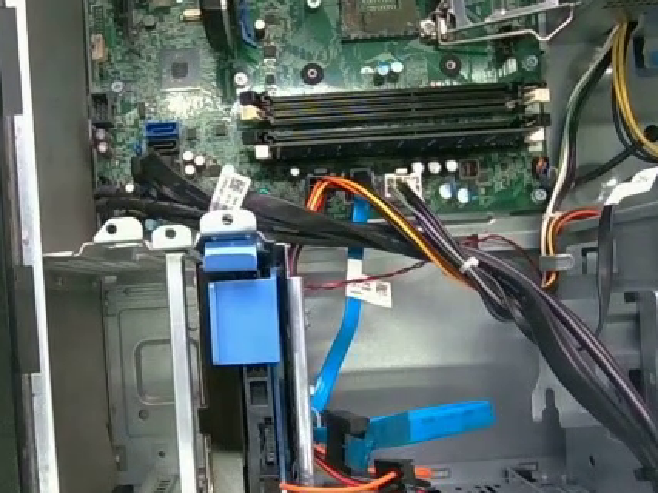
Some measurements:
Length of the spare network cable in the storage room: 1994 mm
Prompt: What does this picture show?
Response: It shows the inside of an open desktop computer case, with a green motherboard, bundled cables and a metal drive bay.

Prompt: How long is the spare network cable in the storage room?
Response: 1994 mm

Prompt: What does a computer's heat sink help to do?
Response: Carry heat away from components

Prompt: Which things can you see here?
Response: I can see a circuit board, memory slots, black, blue and orange cables, a blue plastic piece and a metal case.

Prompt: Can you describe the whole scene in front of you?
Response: I'm looking into an open metal computer case. A green circuit board with long black slots runs along the top, and a bundle of black cables crosses the middle. Below it are a metal drive bay with a blue plastic piece and some bright blue and orange cables.

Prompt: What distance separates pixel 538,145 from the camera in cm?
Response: 34.7 cm, roughly.

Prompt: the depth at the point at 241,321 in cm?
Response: It's 18.7 cm away.

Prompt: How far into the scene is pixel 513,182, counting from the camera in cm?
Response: I'd estimate 34.6 cm.

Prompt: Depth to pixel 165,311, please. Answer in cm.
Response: It's about 33.2 cm away.

